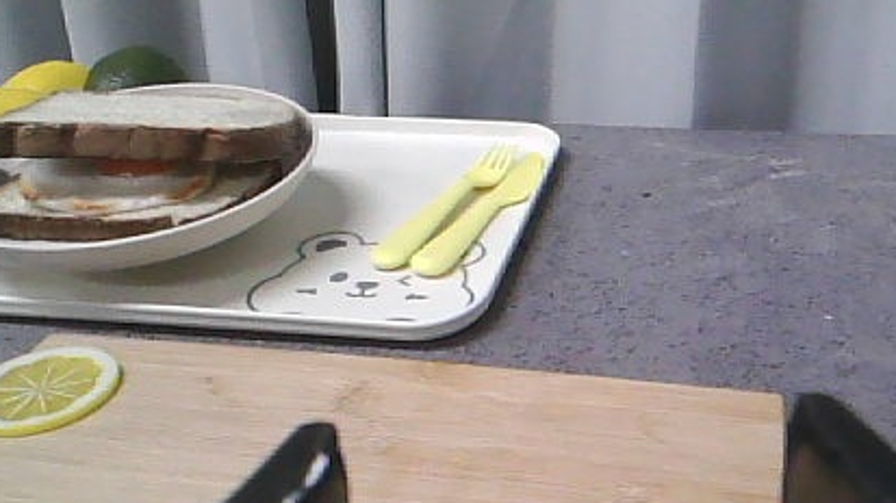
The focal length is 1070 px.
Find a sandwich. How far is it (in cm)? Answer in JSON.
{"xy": [98, 165], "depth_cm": 57.0}
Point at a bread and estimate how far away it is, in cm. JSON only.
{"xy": [79, 124], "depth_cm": 54.7}
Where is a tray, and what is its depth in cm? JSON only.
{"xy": [296, 274], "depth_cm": 55.6}
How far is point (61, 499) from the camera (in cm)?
38.2
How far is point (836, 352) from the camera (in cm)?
48.6
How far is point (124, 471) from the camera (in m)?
0.394
